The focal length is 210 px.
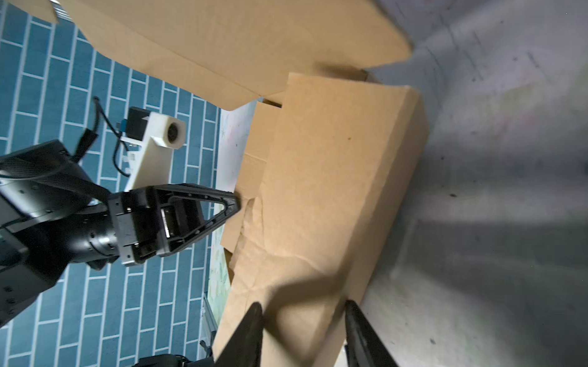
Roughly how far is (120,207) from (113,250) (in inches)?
2.78

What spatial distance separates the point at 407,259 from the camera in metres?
0.119

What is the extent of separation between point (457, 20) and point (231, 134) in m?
0.513

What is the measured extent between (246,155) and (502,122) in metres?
0.185

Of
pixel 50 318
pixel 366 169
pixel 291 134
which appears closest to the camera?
pixel 366 169

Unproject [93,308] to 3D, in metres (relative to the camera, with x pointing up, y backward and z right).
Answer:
(-0.315, -0.573, -0.540)

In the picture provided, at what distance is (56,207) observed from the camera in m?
0.202

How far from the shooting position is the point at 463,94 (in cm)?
10.3

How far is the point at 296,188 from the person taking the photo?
9.0 cm

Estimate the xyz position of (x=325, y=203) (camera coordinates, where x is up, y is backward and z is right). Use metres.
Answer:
(-0.007, -0.081, 0.012)

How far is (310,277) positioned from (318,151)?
0.046 meters

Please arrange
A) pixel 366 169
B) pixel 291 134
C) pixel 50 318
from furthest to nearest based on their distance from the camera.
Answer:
pixel 50 318
pixel 291 134
pixel 366 169

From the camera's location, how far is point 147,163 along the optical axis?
0.716ft

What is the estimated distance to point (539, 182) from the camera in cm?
7.8

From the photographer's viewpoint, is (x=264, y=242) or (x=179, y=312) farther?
(x=179, y=312)

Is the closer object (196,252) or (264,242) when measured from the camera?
(264,242)

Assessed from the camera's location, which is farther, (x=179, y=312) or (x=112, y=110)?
(x=179, y=312)

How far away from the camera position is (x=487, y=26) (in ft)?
0.321

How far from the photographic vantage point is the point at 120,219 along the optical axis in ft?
0.594

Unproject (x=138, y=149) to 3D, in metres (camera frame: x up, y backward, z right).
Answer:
(0.032, -0.222, -0.158)

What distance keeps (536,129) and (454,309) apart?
8.0 cm

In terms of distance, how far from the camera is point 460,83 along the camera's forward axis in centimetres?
10.5

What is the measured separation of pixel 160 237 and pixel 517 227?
0.242 metres
